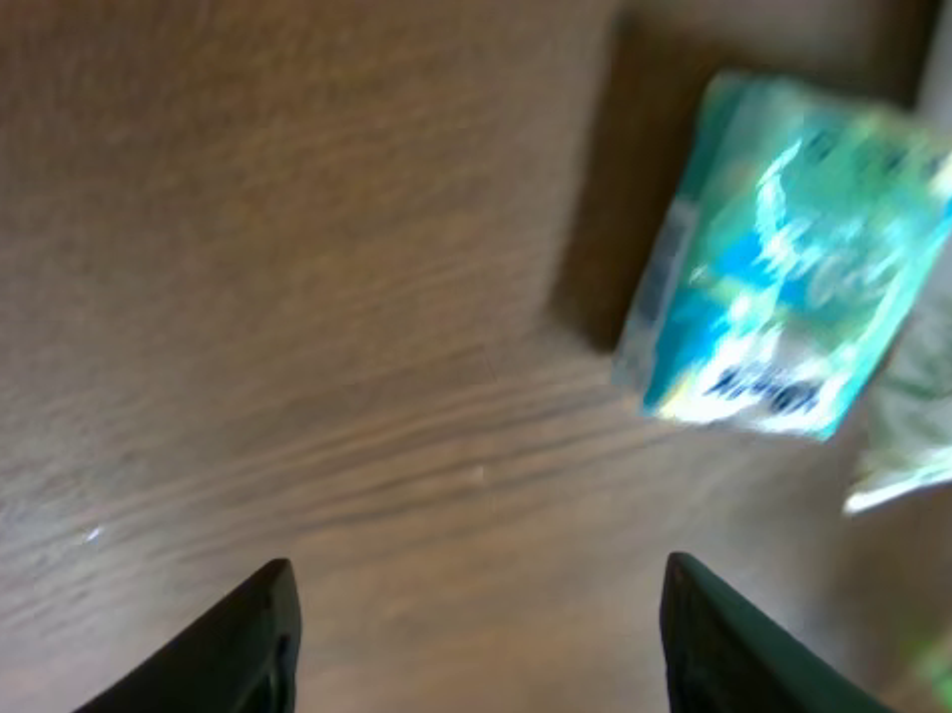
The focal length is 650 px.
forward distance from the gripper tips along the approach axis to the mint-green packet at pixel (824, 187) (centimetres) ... 5.7
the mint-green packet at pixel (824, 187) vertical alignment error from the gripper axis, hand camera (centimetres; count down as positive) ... -4.8
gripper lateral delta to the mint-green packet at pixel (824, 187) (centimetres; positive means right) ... 6.7
